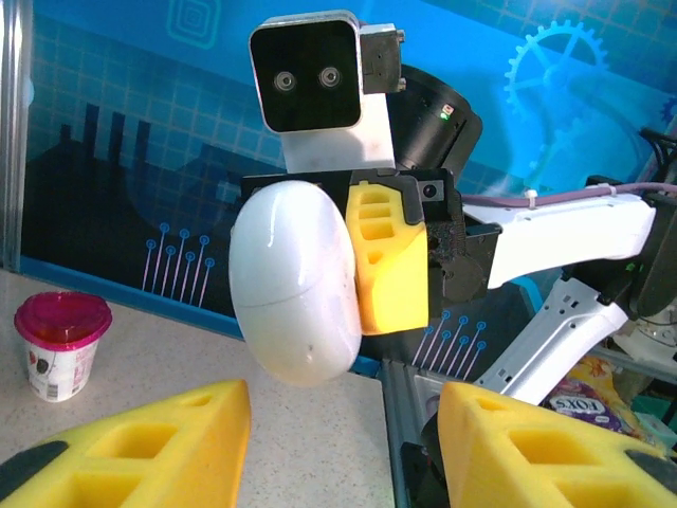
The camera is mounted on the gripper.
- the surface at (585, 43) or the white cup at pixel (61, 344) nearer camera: white cup at pixel (61, 344)
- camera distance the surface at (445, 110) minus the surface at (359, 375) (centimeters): -48.9
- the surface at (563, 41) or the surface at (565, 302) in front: surface at (565, 302)
